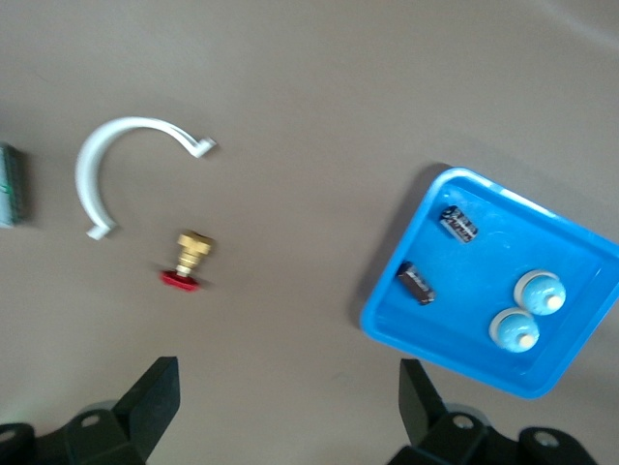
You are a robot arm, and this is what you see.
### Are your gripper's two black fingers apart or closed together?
They are apart, with a wide gap between them.

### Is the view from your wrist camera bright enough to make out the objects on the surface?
Yes, the scene is lit well enough to see the objects clearly.

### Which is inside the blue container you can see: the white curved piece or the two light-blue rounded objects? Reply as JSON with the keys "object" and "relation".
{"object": "two light-blue rounded objects", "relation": "in the blue container"}

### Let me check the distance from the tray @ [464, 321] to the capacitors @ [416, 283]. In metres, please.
Approximately 0.119 meters

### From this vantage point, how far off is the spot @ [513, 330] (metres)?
Approximately 0.529 meters

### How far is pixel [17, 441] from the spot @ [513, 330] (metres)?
Approximately 0.570 meters

